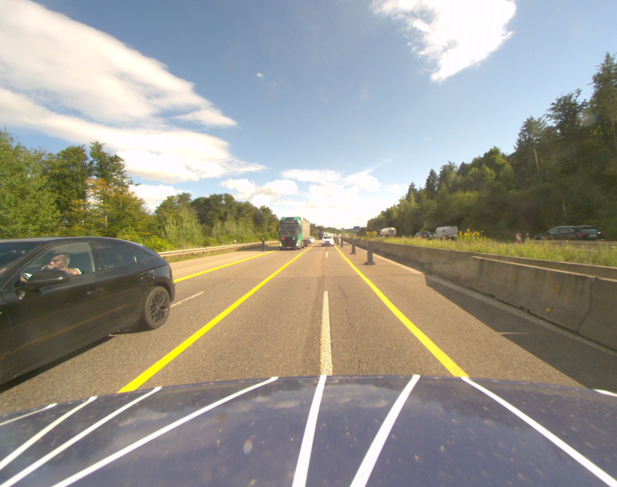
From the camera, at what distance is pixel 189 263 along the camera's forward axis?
61.6 ft

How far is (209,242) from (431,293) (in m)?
44.8

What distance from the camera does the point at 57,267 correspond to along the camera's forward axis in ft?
12.4

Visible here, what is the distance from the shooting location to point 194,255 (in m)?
24.3

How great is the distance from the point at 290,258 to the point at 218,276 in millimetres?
8518

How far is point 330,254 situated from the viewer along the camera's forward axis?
72.7 feet

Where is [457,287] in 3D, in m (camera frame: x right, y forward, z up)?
(4.43, 7.90, -1.30)

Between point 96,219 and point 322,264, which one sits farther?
point 96,219

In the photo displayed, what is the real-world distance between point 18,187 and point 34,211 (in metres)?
1.91

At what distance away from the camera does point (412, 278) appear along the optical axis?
989cm

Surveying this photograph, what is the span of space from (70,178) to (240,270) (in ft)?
240

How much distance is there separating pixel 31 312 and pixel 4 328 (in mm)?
221

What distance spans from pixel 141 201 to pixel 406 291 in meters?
67.4

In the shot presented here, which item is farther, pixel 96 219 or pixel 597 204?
pixel 96 219

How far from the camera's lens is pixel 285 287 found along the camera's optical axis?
29.8ft

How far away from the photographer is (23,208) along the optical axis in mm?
21026

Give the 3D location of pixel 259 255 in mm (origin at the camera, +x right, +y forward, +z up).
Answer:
(-4178, 24502, -1043)

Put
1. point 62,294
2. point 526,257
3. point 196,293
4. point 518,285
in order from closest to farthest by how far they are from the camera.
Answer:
point 62,294 < point 518,285 < point 526,257 < point 196,293

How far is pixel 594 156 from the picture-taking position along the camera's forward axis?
5519 cm

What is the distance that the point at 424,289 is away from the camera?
7939mm

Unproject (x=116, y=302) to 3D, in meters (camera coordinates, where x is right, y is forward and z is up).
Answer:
(-2.63, 4.00, -0.81)

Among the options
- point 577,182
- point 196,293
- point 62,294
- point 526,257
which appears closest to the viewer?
point 62,294

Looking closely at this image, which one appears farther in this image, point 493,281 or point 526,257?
point 526,257
